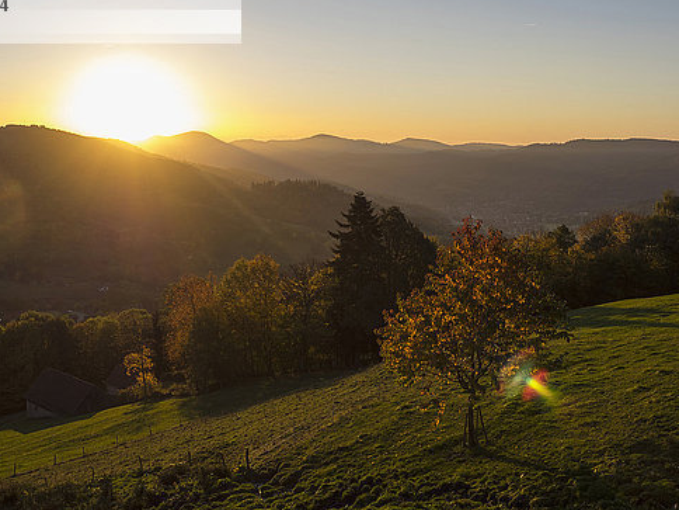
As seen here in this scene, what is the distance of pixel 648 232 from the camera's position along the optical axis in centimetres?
7659

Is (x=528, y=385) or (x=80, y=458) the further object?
(x=80, y=458)

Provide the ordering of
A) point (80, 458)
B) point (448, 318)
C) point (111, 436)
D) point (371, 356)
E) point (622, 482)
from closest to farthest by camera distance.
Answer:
point (622, 482), point (448, 318), point (80, 458), point (111, 436), point (371, 356)

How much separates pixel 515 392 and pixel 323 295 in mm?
41740

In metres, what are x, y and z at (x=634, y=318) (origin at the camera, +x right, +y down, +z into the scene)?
(28.61, 6.18, 48.31)

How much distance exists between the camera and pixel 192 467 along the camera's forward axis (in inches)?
1308

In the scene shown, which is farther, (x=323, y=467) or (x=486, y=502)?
(x=323, y=467)

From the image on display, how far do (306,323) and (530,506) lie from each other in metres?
50.7

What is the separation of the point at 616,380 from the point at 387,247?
4352cm

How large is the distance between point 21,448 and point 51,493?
33.3m

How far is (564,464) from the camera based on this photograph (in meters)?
22.5

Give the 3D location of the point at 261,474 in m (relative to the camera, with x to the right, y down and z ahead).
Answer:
(-4.86, 13.63, 30.32)

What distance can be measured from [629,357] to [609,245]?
50372 millimetres

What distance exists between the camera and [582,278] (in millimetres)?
72465

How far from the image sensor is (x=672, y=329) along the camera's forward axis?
3988 centimetres

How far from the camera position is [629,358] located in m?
34.4

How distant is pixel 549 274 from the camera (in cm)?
6981

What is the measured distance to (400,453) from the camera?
28.5 metres

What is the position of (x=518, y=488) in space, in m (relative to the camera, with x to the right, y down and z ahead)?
(7.82, 10.23, 21.69)

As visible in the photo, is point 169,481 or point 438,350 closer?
point 438,350

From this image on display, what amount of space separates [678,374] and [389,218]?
47.9 metres

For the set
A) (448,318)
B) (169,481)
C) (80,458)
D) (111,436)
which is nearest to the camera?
(448,318)

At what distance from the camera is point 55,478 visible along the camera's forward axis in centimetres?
4030
